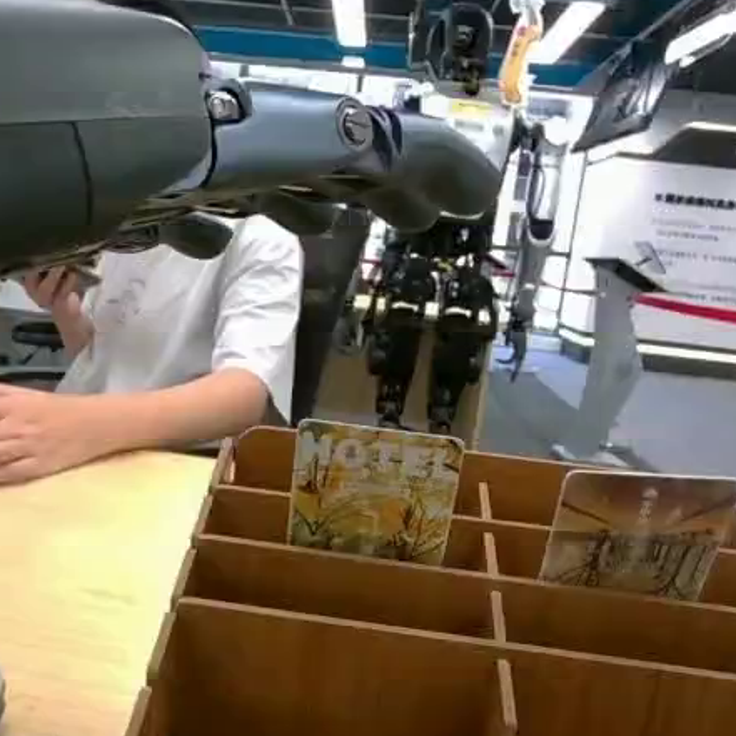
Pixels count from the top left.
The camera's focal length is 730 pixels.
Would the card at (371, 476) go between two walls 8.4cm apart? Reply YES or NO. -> YES.
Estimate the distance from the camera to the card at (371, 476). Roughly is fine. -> Roughly 24cm.
